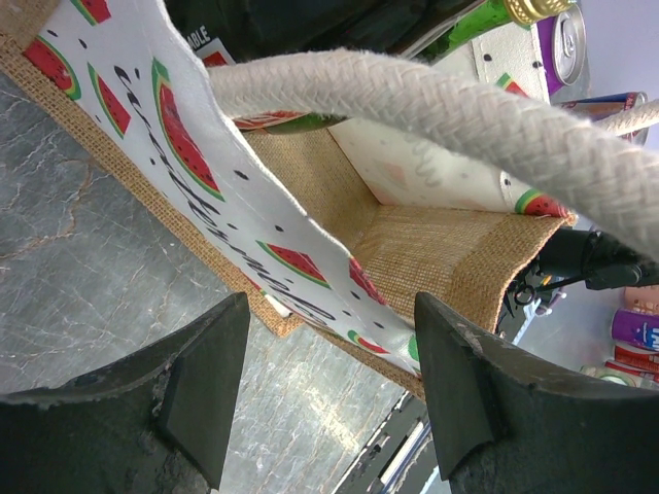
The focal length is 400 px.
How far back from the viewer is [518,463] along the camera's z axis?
0.065 m

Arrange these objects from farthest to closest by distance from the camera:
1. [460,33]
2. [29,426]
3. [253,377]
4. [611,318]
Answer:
[611,318]
[253,377]
[460,33]
[29,426]

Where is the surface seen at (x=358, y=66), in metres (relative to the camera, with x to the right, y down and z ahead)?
(0.004, -0.029, 0.065)

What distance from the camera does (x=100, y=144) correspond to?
19.9 cm

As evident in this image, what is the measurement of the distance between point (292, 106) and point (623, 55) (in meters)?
0.743

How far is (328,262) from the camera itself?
13.0 cm

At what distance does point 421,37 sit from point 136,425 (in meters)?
0.132

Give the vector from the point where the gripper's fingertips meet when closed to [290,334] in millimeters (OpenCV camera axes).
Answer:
(-30, 46, 145)

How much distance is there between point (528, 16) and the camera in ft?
0.420

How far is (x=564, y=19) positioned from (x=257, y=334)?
0.555 m

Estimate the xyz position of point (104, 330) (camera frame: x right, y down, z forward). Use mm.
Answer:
(-123, 45, 213)

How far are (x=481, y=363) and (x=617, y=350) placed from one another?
91.0 cm

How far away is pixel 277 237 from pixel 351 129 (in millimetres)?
156

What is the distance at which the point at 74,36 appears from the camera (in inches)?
5.36

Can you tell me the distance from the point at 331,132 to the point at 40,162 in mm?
175

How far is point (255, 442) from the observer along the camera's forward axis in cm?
28.4

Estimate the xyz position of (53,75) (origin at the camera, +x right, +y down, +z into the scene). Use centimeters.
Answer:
(-12.7, -7.7, 17.8)

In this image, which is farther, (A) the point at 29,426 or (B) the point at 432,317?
(B) the point at 432,317

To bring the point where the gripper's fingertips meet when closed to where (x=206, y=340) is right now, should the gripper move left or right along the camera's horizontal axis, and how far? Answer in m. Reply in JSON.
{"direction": "left", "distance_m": 0.030}

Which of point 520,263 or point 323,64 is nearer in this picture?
point 323,64

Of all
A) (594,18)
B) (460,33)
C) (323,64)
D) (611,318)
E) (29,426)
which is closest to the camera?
(29,426)

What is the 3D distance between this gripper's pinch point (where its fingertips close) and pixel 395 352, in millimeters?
39

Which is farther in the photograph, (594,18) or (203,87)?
(594,18)

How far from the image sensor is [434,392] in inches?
4.65

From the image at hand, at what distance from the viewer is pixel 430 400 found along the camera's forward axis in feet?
0.404

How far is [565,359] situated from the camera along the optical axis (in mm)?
655

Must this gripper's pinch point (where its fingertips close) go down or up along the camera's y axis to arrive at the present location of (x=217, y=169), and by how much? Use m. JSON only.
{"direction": "up", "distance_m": 0.041}
